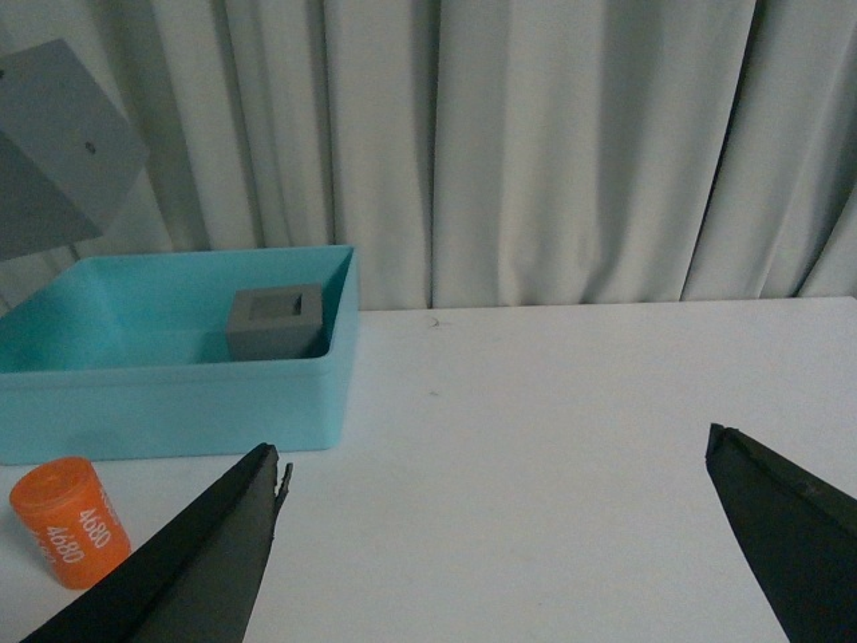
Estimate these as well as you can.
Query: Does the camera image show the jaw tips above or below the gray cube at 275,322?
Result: Below.
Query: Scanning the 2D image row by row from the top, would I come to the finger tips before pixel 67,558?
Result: Yes.
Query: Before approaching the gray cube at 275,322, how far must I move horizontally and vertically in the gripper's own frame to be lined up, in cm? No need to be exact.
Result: Left 15 cm, down 18 cm.
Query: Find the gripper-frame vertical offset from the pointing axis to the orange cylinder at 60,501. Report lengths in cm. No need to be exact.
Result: Down 19 cm.
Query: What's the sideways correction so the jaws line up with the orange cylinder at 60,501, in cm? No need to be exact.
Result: Left 24 cm.
